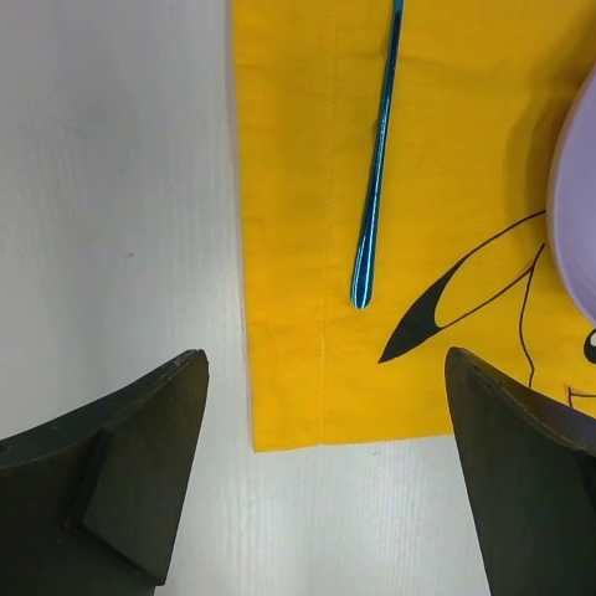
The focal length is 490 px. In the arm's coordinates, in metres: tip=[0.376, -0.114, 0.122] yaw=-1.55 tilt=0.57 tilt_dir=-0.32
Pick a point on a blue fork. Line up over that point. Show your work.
Blue fork: at (366, 247)
Going straight down, the gripper lands at: (283, 271)
Gap right in the picture ~ 0.043 m
Gap up in the picture ~ 0.010 m
Picture right, in the arm's axes = (cos(yaw), sin(yaw)) = (cos(-1.55), sin(-1.55)) = (0.021, -1.000)
Picture up, in the arm's axes = (-sin(yaw), cos(yaw)) = (1.000, 0.021)
Move = gap right * picture right + gap up * picture up = 0.043 * (0.021, -1.000) + 0.010 * (1.000, 0.021) = (0.011, -0.043) m
Goal = tip + move = (0.376, -0.114) + (0.011, -0.043) = (0.387, -0.157) m
Distance to move = sqrt(0.011**2 + (-0.043)**2) = 0.044 m
Lined up to begin with (within 0.02 m)? 0.044 >= 0.02, so no
